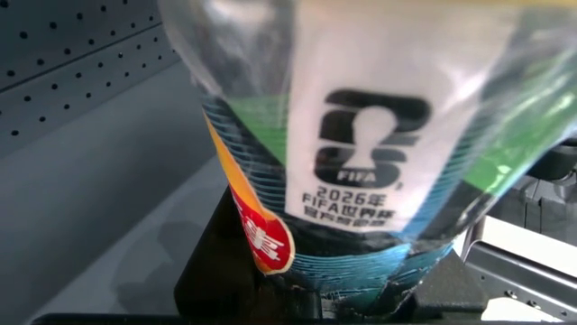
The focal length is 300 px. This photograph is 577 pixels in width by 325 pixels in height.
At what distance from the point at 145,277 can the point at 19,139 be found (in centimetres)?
19.2

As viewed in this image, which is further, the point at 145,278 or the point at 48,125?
the point at 48,125

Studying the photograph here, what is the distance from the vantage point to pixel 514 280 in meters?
0.40

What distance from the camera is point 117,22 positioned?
1.005 feet

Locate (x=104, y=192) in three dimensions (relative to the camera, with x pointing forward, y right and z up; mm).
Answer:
(255, -160, -23)

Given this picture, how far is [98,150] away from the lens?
0.28m

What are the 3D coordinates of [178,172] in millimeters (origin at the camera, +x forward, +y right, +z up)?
(280, -104, -6)

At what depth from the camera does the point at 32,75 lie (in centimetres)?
26.2

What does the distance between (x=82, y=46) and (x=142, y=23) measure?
0.07 meters

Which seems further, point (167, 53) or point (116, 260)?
point (167, 53)

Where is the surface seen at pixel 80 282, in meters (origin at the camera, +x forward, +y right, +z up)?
(0.204, -0.145, -0.081)

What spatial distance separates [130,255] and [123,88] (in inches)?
8.49

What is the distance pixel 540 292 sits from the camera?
386mm

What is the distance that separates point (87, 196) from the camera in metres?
0.25

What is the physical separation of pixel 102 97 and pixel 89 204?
0.14m

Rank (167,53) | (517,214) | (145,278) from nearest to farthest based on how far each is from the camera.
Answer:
(145,278)
(167,53)
(517,214)

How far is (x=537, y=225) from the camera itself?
0.43 m

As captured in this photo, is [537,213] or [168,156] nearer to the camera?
[168,156]

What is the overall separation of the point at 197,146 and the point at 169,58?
15.5cm

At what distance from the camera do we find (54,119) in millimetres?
293

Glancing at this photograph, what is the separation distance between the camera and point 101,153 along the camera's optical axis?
28.3 centimetres

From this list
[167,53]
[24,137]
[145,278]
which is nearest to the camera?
[145,278]

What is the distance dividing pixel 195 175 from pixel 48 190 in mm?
122
